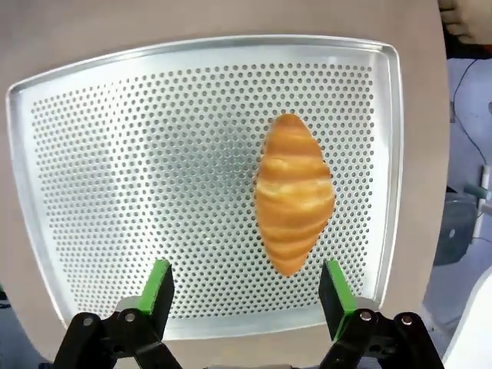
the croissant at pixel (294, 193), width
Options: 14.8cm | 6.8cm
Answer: 6.8cm
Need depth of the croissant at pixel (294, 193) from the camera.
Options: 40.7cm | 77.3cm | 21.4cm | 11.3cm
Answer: 21.4cm
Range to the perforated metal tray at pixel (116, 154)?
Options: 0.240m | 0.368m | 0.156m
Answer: 0.240m
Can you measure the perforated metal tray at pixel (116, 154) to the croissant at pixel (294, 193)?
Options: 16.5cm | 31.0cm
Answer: 16.5cm
